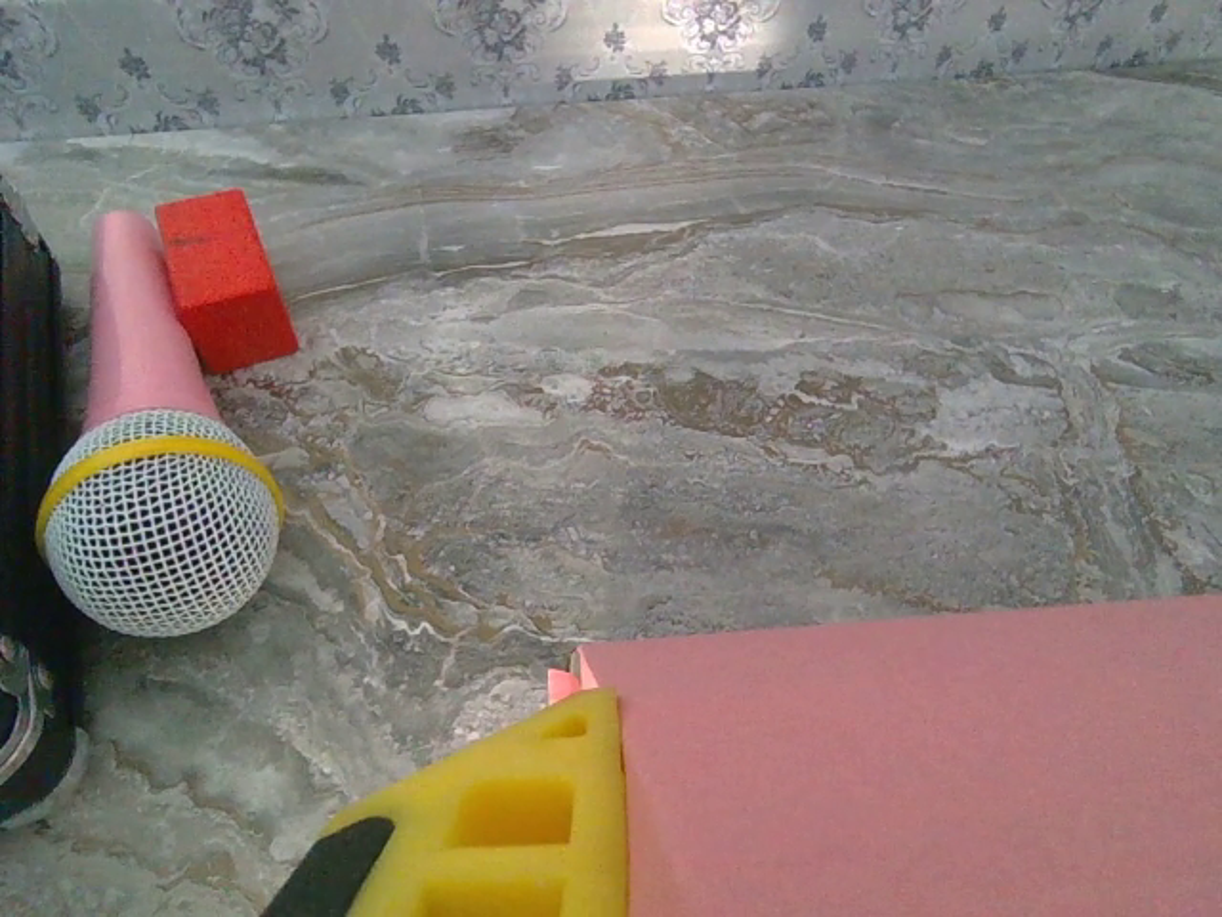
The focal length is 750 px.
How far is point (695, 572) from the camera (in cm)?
21.6
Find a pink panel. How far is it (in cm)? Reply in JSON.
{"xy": [917, 767], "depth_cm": 6.7}
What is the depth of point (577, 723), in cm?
8.2
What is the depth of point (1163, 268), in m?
0.32
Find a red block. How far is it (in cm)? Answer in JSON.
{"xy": [222, 277], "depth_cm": 23.8}
